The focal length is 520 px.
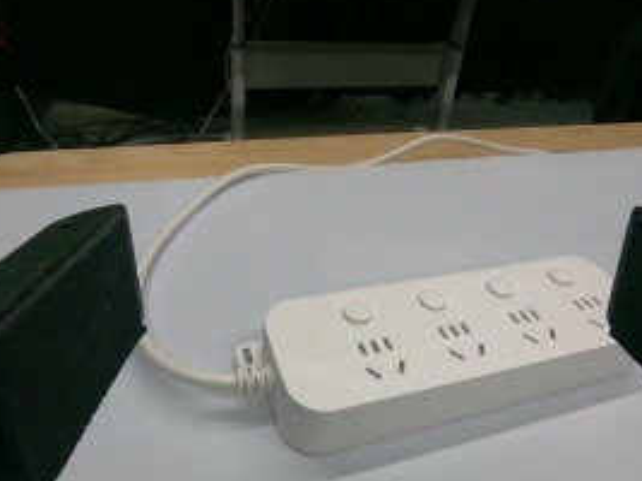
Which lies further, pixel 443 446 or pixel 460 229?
pixel 460 229

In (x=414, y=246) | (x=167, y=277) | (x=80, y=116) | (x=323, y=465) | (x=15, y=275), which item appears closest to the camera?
(x=15, y=275)

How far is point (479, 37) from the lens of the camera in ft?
8.605

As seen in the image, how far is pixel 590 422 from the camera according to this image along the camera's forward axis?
25.3 centimetres

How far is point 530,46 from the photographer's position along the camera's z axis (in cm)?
272.2

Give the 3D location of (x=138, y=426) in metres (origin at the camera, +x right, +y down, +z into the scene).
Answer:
(-0.081, 0.083, 0.232)

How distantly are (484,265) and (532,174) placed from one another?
16.9cm

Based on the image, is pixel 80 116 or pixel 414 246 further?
pixel 80 116

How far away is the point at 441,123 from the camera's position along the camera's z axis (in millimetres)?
2055

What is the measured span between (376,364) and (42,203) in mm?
270

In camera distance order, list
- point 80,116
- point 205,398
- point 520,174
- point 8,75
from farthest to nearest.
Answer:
point 80,116 > point 8,75 > point 520,174 > point 205,398

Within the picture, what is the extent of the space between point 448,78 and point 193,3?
95.3 centimetres

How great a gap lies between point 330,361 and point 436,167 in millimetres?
285

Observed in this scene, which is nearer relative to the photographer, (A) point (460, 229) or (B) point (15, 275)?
(B) point (15, 275)

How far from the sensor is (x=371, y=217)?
1.287ft

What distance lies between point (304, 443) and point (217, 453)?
0.038m

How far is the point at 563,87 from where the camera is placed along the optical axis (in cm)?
292.0

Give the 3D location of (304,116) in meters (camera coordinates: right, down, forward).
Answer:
(-0.073, -0.550, 2.344)

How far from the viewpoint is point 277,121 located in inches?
89.37

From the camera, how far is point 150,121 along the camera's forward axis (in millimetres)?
2047

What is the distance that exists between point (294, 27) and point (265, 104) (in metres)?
0.342

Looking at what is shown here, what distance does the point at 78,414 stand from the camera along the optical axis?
7.8 centimetres

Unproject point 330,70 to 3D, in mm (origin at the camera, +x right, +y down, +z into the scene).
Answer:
(36, -611, 1899)
